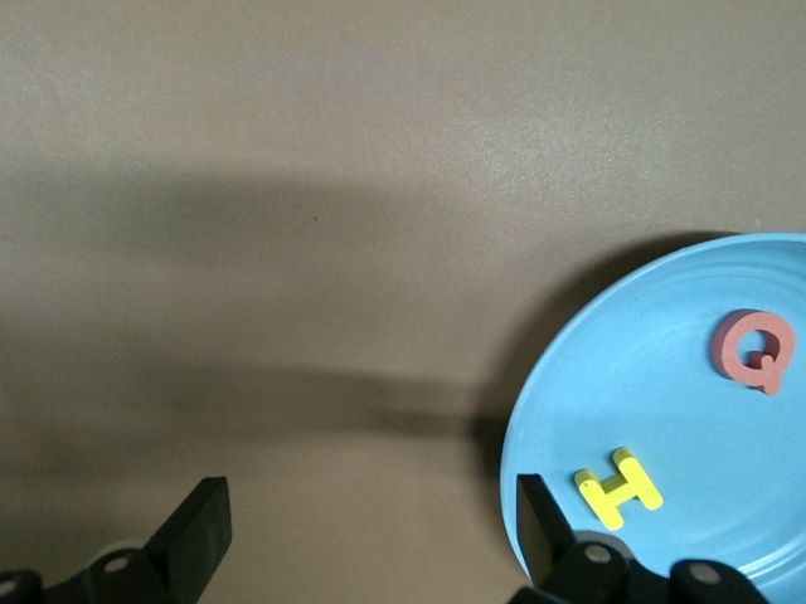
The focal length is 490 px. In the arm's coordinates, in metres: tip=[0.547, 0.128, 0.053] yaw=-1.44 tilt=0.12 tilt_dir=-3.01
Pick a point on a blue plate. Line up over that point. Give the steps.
Blue plate: pixel (627, 378)
Spot straight below the gripper: (380, 408)
Offset right in the picture ≈ 0.109 m
Offset up in the picture ≈ 0.014 m
Picture right, in the arm's axes = (cos(yaw), sin(yaw)) = (cos(-1.44), sin(-1.44)) = (0.130, -0.991)
Picture up, in the arm's axes = (-sin(yaw), cos(yaw)) = (0.991, 0.130)
Move = offset right × picture right + offset up × picture up = 0.109 × (0.130, -0.991) + 0.014 × (0.991, 0.130) = (0.028, -0.106) m
New position = tip + move = (0.547, 0.128) + (0.028, -0.106) = (0.575, 0.022) m
Distance to move = √(0.028² + (-0.106)²) = 0.110 m
Already lined up (within 0.02 m)? 0.110 ≥ 0.02, so no
